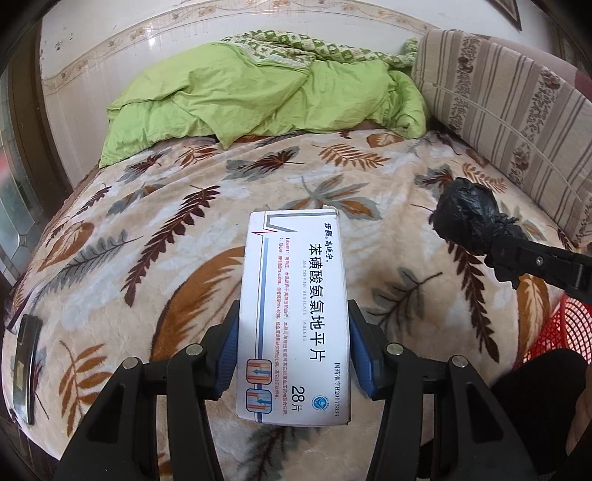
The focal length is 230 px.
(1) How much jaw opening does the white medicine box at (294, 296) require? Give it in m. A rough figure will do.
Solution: 0.05 m
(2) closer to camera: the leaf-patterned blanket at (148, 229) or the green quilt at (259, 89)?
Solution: The leaf-patterned blanket
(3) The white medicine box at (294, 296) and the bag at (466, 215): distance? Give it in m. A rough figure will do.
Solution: 0.11 m
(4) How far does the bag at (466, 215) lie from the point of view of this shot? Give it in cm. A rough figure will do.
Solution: 11 cm
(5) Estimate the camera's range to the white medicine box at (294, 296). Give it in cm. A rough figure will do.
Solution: 10 cm
